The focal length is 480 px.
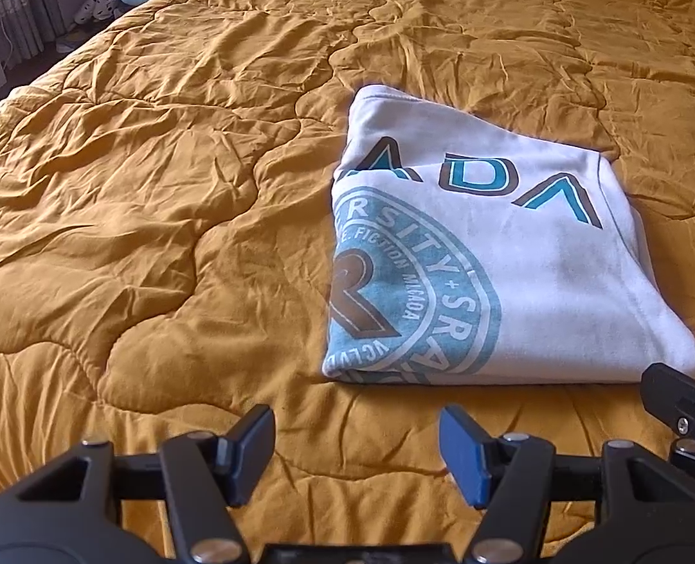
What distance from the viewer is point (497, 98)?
0.53m

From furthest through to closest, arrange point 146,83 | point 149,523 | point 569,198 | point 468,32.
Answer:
point 468,32 → point 146,83 → point 569,198 → point 149,523

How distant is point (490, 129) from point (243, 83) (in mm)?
282

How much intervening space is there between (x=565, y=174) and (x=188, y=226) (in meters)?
0.33

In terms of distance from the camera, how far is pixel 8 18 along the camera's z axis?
1700 millimetres

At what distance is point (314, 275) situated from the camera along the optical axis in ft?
1.14

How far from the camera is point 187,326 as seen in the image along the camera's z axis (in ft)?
0.95

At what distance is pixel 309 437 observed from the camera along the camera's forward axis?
253 millimetres

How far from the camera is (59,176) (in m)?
0.43

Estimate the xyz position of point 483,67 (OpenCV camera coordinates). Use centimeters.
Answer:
(17.7, -28.5, 57.2)

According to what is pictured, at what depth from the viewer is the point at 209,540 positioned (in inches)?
2.37

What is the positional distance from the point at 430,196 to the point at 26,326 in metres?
0.31

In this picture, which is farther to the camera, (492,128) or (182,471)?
(492,128)

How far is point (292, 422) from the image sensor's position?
0.26 meters

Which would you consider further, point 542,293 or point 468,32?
point 468,32

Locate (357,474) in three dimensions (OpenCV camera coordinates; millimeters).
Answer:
(5, 102, 241)

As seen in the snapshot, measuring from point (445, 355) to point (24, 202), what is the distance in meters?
0.40

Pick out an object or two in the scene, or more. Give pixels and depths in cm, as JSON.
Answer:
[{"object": "mustard quilt", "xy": [121, 188], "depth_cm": 41.2}, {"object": "white garment", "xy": [500, 264], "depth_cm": 31.7}]
